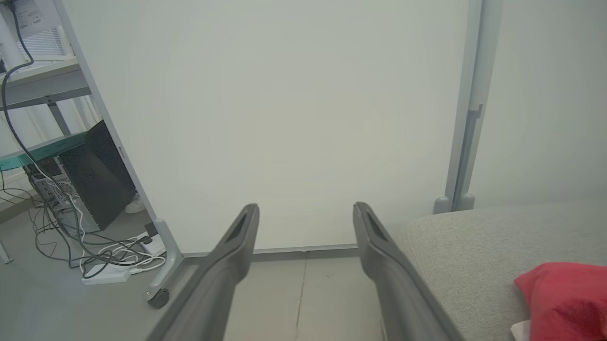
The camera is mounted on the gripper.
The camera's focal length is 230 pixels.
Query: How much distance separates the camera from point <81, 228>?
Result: Approx. 1285 millimetres.
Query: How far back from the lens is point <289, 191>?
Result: Approx. 741 millimetres.
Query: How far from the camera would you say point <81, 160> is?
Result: Approx. 1228 millimetres.
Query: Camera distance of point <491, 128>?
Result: Approx. 615 millimetres.
